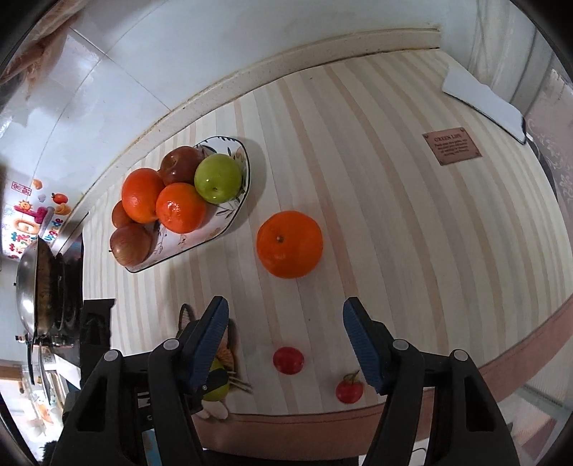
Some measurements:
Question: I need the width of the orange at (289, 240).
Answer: ~5.9 cm

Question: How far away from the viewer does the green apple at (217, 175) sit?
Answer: ~21.8 cm

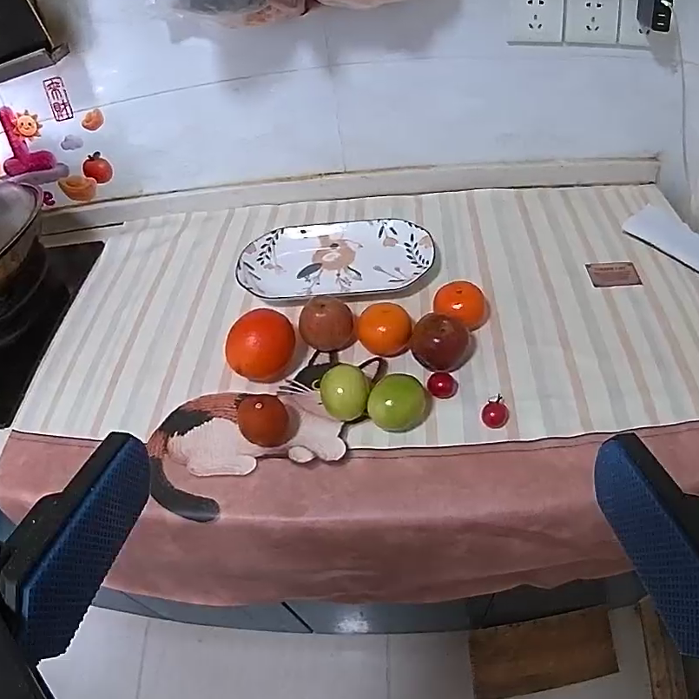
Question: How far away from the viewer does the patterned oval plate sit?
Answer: ~76.2 cm

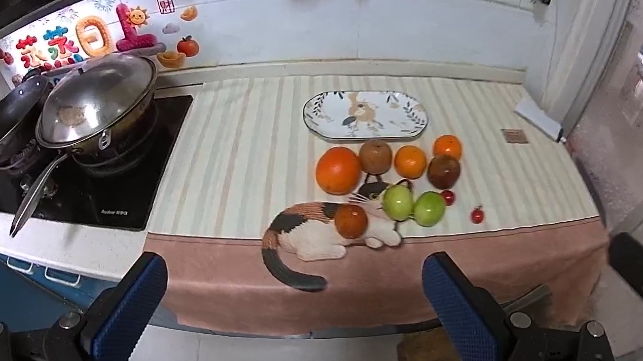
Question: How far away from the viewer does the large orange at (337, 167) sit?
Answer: ~51.9 cm

